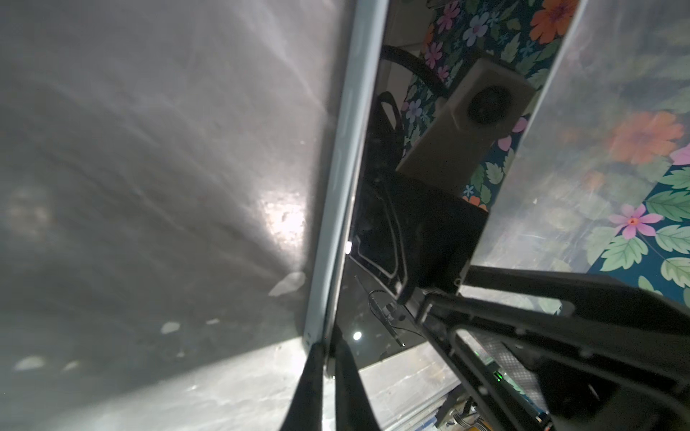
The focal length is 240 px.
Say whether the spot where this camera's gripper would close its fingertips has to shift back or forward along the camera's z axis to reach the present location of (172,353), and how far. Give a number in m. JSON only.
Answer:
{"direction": "back", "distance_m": 0.020}

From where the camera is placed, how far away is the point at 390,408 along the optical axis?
220 mm

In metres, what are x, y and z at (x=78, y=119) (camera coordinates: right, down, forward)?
(-0.044, -0.016, 0.042)

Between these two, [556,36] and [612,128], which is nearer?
[556,36]

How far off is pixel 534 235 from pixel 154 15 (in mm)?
254

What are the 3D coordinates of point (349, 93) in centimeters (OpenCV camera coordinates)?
(0.5, -3.0, 6.3)

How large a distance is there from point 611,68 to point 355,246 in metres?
0.170

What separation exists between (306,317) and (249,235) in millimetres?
46

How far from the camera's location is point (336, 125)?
0.216 ft

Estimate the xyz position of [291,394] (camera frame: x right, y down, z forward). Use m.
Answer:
(-0.020, 0.083, 0.122)

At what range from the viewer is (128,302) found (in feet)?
0.198

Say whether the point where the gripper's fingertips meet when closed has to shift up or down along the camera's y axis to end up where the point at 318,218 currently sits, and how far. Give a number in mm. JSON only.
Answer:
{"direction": "up", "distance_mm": 51}

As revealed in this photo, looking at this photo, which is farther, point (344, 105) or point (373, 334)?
point (373, 334)

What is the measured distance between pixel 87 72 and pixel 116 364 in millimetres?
69

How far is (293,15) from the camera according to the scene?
0.163ft

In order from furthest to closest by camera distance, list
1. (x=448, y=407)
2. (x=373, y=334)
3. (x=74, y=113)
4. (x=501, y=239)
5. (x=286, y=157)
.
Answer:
(x=448, y=407), (x=501, y=239), (x=373, y=334), (x=286, y=157), (x=74, y=113)

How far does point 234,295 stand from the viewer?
7.6 cm

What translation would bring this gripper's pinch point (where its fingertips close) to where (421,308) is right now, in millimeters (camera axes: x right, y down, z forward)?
(37, -17, 3)

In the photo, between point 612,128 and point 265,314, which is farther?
point 612,128

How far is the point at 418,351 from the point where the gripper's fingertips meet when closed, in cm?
12.5

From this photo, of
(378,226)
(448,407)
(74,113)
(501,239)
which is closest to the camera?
(74,113)

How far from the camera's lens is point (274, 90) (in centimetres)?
5.5

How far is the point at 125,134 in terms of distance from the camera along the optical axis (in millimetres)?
46

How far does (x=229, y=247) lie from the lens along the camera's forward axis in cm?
6.7

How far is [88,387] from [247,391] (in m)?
0.054

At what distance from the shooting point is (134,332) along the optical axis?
2.55 inches
